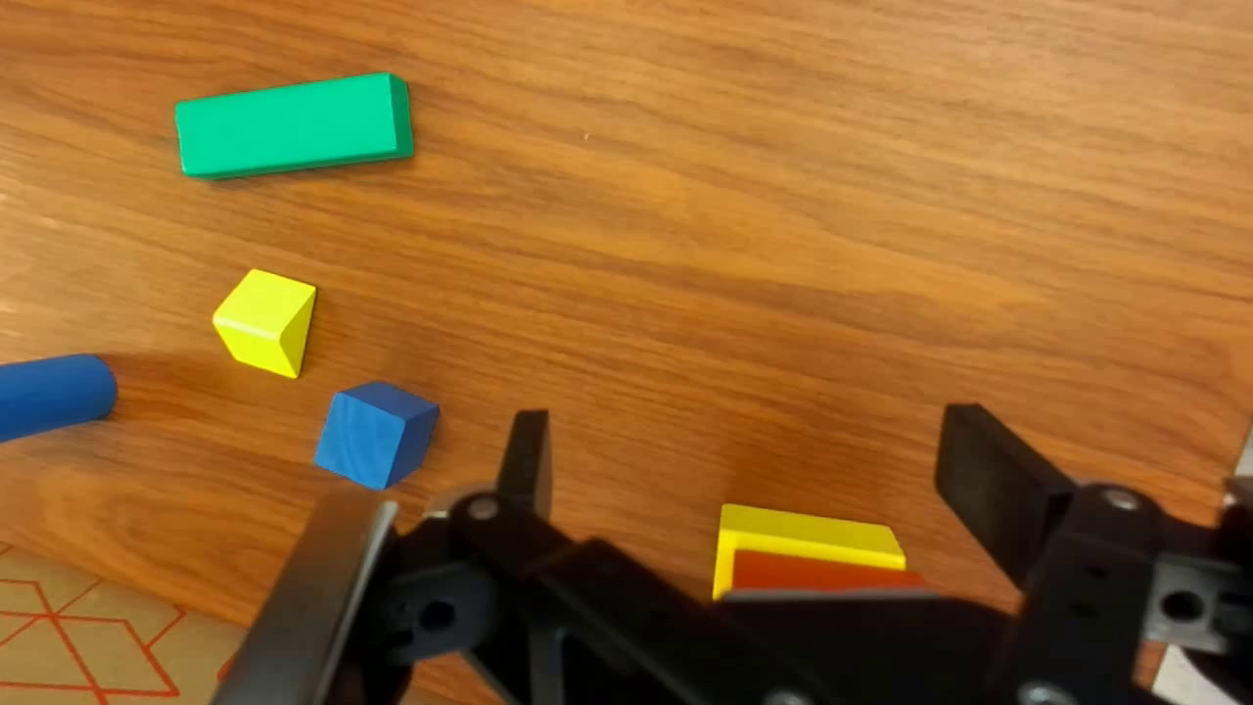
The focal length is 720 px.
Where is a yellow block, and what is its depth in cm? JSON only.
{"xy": [262, 314], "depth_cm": 27.9}
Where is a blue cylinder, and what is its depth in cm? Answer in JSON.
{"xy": [59, 390], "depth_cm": 28.7}
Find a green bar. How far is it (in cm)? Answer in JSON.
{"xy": [324, 123], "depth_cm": 26.8}
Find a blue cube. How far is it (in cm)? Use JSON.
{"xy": [380, 419], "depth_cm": 26.0}
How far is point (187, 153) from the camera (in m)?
0.279
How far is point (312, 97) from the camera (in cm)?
26.8
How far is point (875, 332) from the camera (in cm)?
25.4
